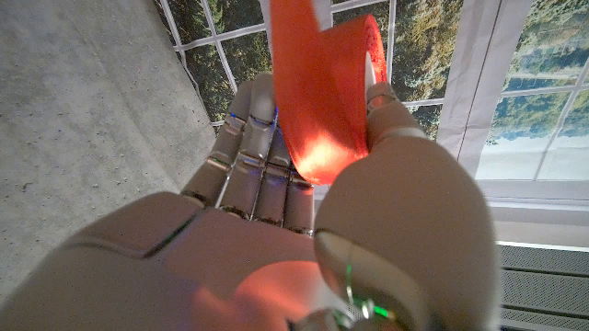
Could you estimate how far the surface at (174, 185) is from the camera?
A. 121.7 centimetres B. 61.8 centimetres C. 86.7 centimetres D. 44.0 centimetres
B
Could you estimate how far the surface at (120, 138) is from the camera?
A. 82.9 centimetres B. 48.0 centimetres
B
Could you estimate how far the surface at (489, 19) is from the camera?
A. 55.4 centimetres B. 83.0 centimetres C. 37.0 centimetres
C
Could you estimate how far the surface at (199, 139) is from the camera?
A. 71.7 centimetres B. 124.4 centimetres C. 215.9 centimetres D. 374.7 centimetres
A
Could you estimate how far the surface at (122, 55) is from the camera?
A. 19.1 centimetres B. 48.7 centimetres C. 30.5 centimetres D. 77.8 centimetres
B
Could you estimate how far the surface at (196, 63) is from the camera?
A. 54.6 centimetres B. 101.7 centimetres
A
